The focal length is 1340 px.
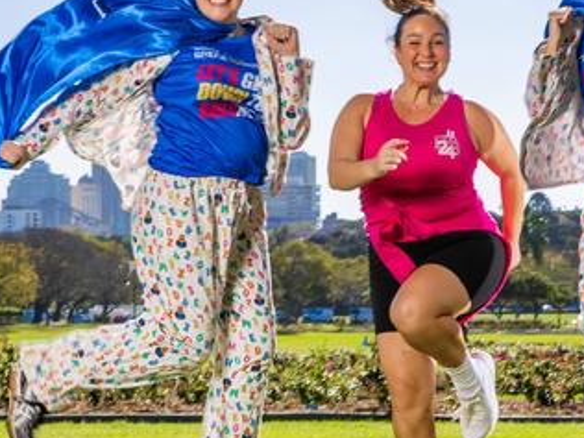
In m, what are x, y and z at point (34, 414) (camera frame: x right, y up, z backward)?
(-1.23, -0.94, -6.56)

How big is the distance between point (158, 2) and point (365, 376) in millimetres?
8365

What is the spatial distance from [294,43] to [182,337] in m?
1.48

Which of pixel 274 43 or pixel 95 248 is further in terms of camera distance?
pixel 95 248

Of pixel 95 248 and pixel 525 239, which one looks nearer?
pixel 525 239

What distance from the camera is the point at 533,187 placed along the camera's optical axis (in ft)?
22.0

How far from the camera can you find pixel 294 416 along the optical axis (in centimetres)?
1289

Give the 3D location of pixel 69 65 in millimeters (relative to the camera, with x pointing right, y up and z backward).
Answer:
(-1100, 761, -6769)

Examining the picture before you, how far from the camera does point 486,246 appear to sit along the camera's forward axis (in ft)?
20.4

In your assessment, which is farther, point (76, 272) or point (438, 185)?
point (76, 272)

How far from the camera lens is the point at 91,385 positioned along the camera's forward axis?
6482mm

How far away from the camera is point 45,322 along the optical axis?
62.9m

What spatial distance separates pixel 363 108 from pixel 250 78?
55 centimetres

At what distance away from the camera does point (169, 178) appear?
20.8 ft

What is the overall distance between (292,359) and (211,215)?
1101cm

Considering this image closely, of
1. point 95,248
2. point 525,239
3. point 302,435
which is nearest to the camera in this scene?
point 302,435

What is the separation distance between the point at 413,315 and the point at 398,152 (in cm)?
73

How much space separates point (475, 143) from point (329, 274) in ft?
151

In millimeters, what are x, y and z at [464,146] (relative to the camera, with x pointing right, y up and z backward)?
(812, 340, -6263)

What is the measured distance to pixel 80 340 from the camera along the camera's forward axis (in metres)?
6.48

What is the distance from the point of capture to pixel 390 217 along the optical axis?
629 cm

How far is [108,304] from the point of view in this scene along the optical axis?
60512 millimetres

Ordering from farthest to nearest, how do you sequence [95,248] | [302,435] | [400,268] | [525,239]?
[95,248] → [525,239] → [302,435] → [400,268]
